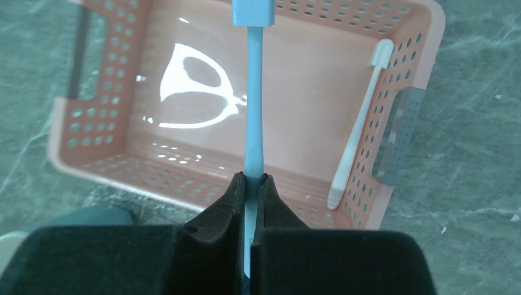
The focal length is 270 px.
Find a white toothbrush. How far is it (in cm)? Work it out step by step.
Position in the image: (359, 123)
Edges: (332, 209), (386, 38)
Apparent size = sqrt((386 - 332)^2 + (209 - 38)^2) = 179 px
Actual size ≈ 18.4 cm
Distance = focal length * actual size / apparent size = 270 * 18.4 / 179 = 27.8 cm
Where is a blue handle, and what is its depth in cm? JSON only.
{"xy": [253, 110], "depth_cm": 12.4}
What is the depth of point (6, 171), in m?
0.336
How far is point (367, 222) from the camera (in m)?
0.219
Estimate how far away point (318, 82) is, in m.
0.289
